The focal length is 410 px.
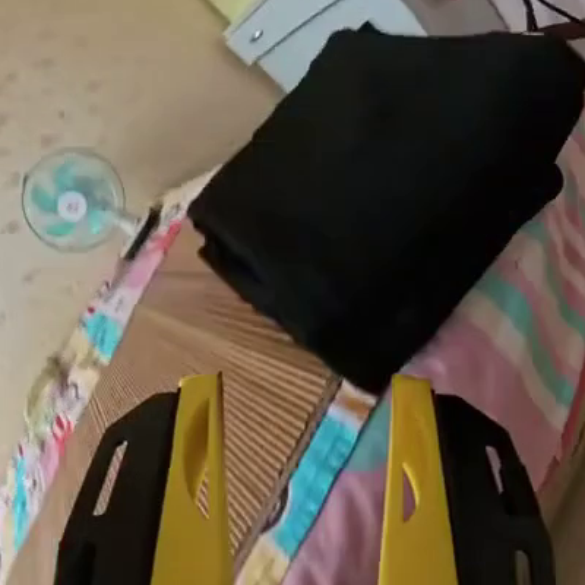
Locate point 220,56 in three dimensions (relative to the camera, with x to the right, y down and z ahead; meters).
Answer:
(-0.272, -0.923, 1.473)

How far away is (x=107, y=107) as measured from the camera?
1.320m

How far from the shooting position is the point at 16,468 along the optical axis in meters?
1.152

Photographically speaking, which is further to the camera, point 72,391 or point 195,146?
point 195,146

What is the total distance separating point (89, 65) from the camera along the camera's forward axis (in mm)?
1257

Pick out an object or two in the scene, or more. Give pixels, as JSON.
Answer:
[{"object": "patterned sheet", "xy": [503, 318]}]

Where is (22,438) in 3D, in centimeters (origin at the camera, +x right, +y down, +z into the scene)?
(-103.2, 49.6, 128.0)

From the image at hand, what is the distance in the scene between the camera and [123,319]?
37.02 inches

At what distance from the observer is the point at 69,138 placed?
1278 millimetres

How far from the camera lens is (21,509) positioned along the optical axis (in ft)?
2.973

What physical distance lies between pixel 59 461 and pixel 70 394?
0.224 metres

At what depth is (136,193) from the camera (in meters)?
1.416

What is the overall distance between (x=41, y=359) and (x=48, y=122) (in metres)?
0.842

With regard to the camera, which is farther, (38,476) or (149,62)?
(149,62)

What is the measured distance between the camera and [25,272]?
4.199 feet

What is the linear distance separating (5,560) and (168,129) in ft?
4.978

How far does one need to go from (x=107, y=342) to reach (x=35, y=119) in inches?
34.55
